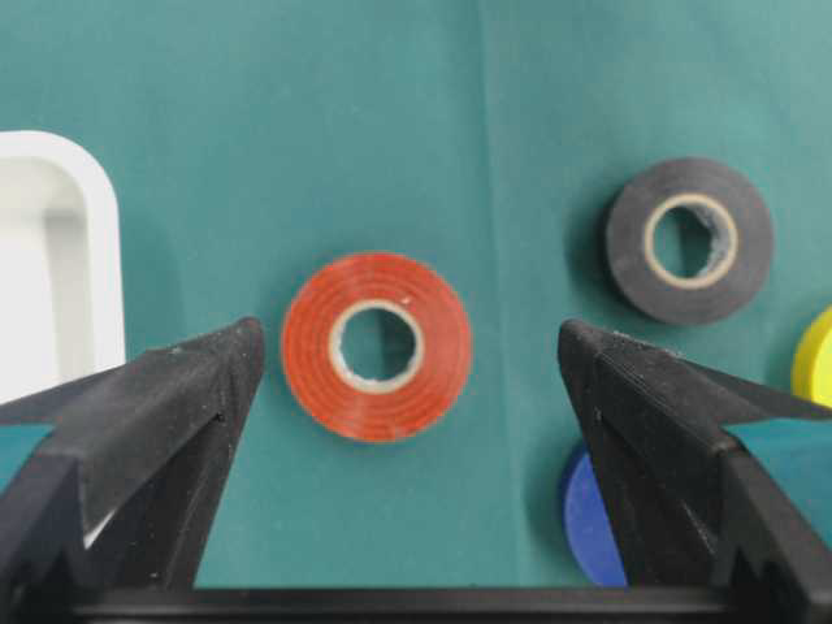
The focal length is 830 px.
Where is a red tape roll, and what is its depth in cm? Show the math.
Location: (371, 410)
Edges: (309, 280), (443, 413)
Size in the image = sqrt((443 - 309)^2 + (413 - 280)^2) = 189 px
Real size: about 7.4 cm
Depth = focal length * real size / size in the image = 830 * 7.4 / 189 = 32.5 cm
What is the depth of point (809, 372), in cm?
33.0
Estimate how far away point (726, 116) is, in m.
0.347
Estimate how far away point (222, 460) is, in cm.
14.4
